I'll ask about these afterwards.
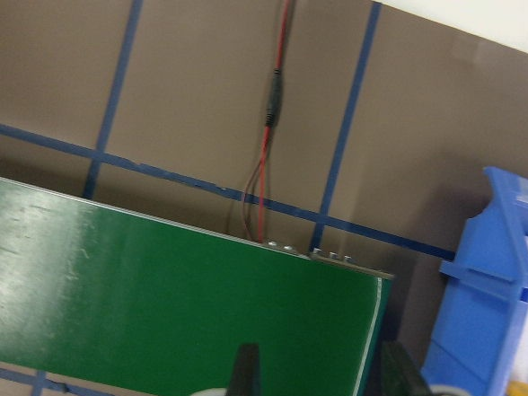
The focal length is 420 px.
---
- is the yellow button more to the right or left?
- right
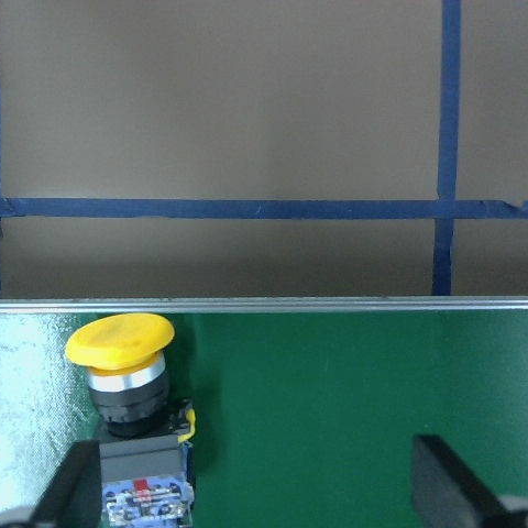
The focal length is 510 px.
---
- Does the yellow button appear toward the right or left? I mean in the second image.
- left
